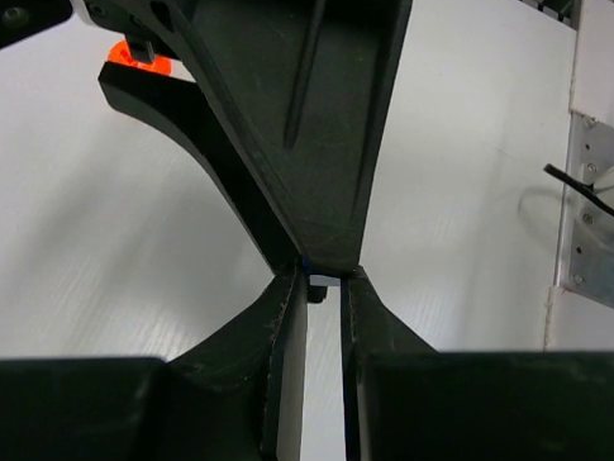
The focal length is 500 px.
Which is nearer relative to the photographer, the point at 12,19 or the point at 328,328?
the point at 12,19

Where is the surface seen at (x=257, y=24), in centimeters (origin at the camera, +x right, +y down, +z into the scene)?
(-1.3, -5.5, 13.1)

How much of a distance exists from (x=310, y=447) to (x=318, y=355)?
0.062 meters

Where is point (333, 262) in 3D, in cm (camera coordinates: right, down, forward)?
(0.7, 0.8, 12.5)

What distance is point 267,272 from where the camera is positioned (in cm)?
37.5

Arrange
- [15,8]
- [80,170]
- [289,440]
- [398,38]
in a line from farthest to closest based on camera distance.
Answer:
[80,170] → [15,8] → [398,38] → [289,440]

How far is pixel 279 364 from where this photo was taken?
0.078 m

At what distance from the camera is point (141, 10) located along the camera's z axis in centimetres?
13.4

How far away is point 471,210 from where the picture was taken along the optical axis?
43.6 cm

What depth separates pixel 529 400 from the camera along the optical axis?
0.032 meters

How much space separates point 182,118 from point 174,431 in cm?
16.4

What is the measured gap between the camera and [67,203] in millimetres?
359

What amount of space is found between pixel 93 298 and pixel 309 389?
0.893 ft

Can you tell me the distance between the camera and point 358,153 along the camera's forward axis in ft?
0.420

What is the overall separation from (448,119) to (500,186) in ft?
0.265

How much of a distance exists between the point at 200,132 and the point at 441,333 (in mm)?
278

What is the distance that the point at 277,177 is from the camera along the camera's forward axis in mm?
127

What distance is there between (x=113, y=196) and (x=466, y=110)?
327 mm

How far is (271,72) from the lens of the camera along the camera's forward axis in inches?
5.12

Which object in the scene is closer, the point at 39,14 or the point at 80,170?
the point at 39,14

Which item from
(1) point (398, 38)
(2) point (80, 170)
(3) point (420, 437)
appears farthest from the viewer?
(2) point (80, 170)

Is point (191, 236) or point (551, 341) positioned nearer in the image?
point (191, 236)

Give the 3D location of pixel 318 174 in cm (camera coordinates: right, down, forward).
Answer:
(0.3, -1.4, 12.7)
